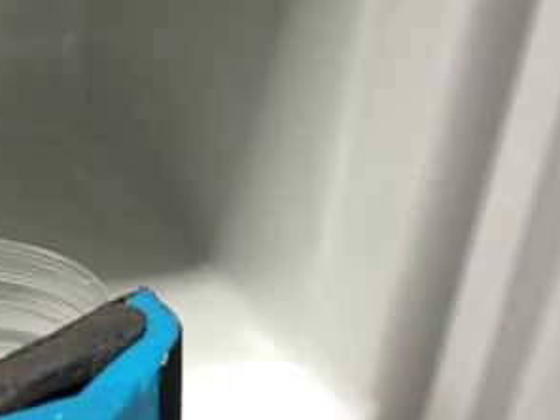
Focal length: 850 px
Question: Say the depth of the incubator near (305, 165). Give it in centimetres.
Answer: 27.1cm.

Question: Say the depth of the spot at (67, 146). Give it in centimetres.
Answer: 43.6cm.

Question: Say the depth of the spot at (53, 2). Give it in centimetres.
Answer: 42.0cm.

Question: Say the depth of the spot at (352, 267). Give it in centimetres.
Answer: 25.1cm.

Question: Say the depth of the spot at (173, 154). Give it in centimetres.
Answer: 36.5cm.

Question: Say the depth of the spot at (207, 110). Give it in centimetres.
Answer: 33.3cm.

